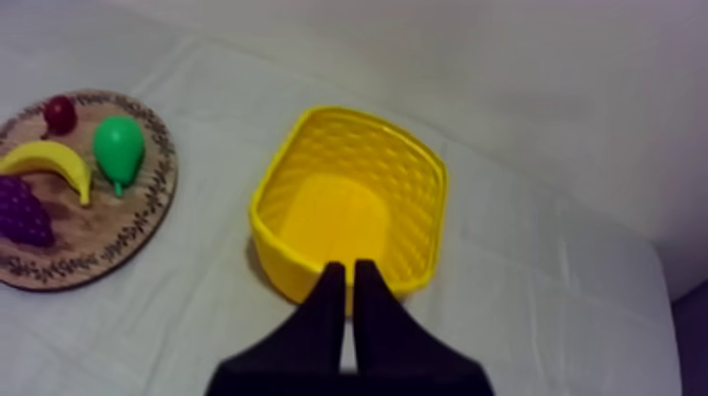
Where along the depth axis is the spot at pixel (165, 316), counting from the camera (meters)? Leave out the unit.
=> 0.361
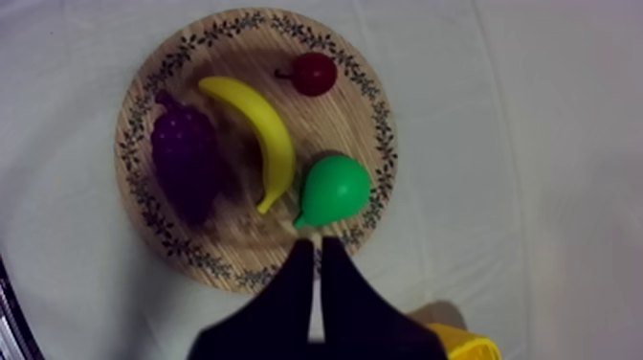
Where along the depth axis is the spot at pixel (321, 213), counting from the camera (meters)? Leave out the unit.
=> 0.366
